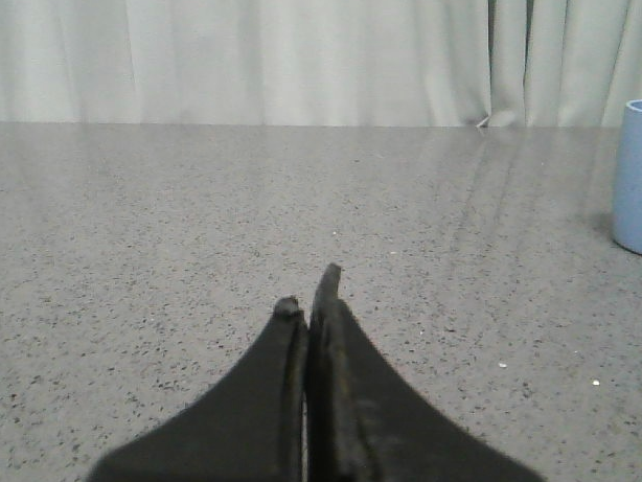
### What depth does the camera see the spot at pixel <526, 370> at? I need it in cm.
The camera is 26.7 cm from the spot at pixel <526, 370>.

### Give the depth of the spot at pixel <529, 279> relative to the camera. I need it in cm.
Approximately 35.3 cm.

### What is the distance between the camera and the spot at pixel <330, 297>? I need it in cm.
Close to 12.0 cm.

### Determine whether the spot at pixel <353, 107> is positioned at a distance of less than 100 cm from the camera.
Yes.

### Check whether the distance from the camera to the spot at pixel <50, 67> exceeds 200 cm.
No.

